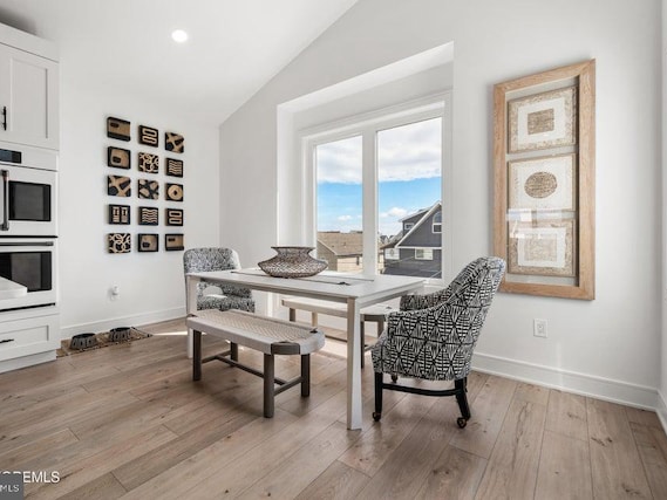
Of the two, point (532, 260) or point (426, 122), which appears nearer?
point (532, 260)

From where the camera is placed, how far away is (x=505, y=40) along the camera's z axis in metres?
2.67

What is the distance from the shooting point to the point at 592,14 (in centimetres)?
236

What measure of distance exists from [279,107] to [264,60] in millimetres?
503

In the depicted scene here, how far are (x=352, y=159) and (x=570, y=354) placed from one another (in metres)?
2.66

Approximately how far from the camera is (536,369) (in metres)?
2.58

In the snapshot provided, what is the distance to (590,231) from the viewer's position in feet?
7.77

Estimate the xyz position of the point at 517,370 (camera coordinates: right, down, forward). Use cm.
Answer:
(129, 85, 265)

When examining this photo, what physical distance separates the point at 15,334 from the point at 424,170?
3591 mm

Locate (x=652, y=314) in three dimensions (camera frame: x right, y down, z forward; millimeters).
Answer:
(1849, 375, 2231)

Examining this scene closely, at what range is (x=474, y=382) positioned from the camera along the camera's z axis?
261cm

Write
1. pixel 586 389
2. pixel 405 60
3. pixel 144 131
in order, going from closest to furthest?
1. pixel 586 389
2. pixel 405 60
3. pixel 144 131

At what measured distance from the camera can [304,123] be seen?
4348 millimetres

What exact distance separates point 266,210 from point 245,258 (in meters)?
0.68

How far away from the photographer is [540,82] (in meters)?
2.50

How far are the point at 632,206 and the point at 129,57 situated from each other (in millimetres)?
4169

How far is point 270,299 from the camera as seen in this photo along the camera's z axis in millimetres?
4288

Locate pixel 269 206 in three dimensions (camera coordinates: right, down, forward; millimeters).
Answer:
(-764, -510, 4310)

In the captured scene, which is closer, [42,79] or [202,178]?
[42,79]

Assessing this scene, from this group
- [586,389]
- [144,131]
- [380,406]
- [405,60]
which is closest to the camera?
[380,406]

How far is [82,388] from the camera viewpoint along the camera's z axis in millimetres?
2363

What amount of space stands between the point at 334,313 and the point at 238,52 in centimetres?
277
